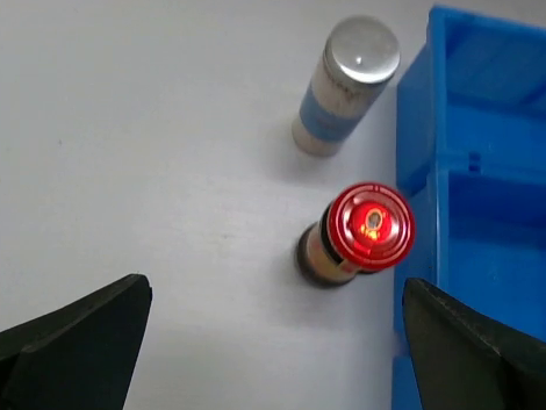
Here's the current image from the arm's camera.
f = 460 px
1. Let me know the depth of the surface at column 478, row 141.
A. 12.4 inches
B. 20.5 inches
B
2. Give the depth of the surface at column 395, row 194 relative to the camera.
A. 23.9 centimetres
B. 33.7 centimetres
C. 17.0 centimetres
B
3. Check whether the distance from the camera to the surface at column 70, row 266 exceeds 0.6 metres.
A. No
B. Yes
A
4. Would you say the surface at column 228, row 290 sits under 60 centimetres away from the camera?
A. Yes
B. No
A
